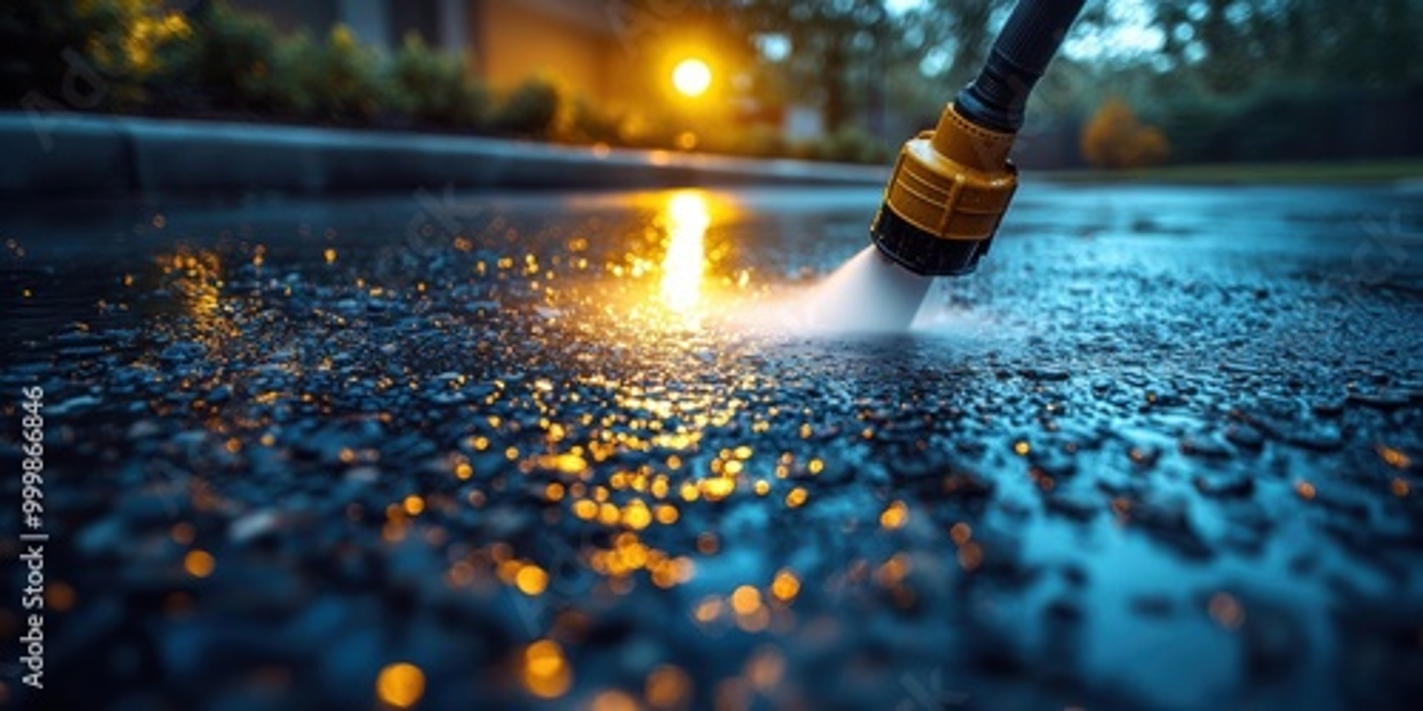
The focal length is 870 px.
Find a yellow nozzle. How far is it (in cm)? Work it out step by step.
Pixel: (946, 197)
Edge pixels: (909, 268), (983, 129)
Span in the image = sqrt((983 - 909)^2 + (268 - 129)^2) = 157 px
Physical span: about 6.9 cm
Depth = focal length * physical span / span in the image = 870 * 6.9 / 157 = 38.2 cm
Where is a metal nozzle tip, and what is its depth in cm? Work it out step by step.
Pixel: (923, 246)
Edge pixels: (872, 228), (977, 265)
Span in the image = sqrt((977 - 872)^2 + (265 - 228)^2) = 111 px
Physical span: about 5.0 cm
Depth = focal length * physical span / span in the image = 870 * 5.0 / 111 = 39.2 cm
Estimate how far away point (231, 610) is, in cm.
19.3
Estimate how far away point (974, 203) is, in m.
0.380
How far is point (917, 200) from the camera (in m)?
0.386
